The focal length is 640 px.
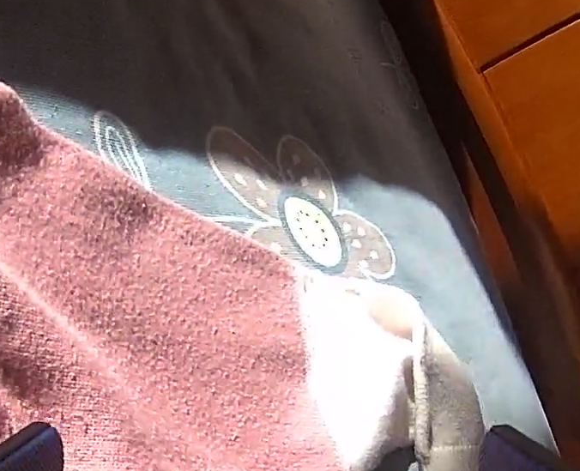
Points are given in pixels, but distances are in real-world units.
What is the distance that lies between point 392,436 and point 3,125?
0.235 metres

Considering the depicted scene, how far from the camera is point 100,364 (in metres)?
0.203

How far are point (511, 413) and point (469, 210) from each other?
22.9 centimetres

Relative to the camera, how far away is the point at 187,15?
0.381 meters

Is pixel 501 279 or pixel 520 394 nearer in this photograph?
pixel 520 394

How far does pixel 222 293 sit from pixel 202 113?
118mm

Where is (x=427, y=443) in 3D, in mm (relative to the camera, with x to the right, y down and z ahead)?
(77, 114, 336)

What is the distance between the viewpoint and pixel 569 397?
0.570 m

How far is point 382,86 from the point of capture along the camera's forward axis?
0.602m

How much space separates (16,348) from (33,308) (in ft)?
0.056

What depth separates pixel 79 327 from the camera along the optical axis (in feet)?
0.688

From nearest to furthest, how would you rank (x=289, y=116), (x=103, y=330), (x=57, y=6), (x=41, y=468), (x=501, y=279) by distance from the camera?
1. (x=41, y=468)
2. (x=103, y=330)
3. (x=57, y=6)
4. (x=289, y=116)
5. (x=501, y=279)

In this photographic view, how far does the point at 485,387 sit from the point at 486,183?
24.9 cm

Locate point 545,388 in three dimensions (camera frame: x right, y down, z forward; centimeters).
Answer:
(25.4, 14.8, 58.6)

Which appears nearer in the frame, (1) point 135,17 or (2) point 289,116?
(1) point 135,17

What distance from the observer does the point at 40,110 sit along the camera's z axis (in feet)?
0.829

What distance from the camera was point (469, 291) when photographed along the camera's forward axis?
53.6 cm

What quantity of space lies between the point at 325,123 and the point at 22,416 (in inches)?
13.52

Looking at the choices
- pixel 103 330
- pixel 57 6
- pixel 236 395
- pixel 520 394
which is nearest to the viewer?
pixel 103 330

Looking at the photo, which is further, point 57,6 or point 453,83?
point 453,83

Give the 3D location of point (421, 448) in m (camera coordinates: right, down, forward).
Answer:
(0.073, 0.115, 0.332)

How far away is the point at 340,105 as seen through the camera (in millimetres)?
499

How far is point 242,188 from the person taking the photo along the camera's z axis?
13.76 inches
